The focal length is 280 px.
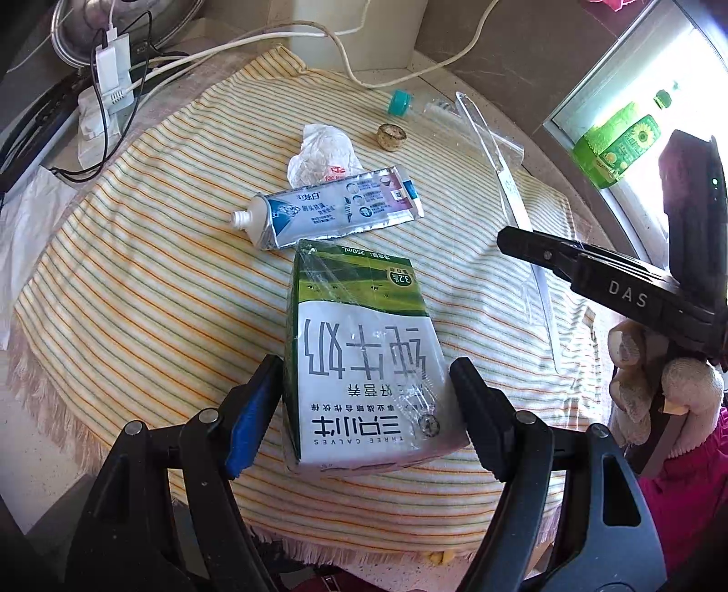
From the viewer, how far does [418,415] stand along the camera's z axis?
0.298 feet

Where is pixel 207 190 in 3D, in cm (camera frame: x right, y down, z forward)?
(-12.6, -7.8, 19.0)

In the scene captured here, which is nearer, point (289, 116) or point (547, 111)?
point (289, 116)

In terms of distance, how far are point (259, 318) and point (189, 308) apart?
48 mm

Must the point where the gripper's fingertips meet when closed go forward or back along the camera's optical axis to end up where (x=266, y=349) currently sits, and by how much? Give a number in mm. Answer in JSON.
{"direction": "forward", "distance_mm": 33}

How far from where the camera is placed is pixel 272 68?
26.4cm

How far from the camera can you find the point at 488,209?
0.292 meters

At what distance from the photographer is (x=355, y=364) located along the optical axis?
0.098 m

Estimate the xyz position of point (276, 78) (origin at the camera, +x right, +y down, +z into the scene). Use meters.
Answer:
(-0.113, -0.269, 0.275)

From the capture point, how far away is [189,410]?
132 mm

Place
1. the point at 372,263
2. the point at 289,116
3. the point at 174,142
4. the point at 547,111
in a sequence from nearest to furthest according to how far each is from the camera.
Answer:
the point at 372,263, the point at 174,142, the point at 289,116, the point at 547,111

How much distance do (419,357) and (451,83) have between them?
0.515 m

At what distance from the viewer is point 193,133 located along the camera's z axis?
0.204 m

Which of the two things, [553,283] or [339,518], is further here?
[553,283]

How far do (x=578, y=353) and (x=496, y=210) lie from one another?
0.190m

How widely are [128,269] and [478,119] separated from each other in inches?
10.88

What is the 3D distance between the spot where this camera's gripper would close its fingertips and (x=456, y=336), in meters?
0.095

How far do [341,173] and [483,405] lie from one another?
213 millimetres

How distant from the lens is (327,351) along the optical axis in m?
0.098

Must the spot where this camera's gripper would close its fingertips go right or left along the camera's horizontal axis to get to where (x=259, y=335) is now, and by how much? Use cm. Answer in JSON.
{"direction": "left", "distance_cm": 6.6}

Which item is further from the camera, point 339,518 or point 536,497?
point 339,518

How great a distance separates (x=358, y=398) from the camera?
9.0 cm

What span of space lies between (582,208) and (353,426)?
20.02 inches

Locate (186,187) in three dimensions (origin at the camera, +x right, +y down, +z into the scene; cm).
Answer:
(-14.5, -8.2, 18.5)

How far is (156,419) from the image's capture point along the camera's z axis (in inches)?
4.77

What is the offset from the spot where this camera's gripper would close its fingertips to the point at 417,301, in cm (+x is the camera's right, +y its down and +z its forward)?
(2.3, -2.9, -0.7)

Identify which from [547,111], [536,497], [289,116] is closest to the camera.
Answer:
[536,497]
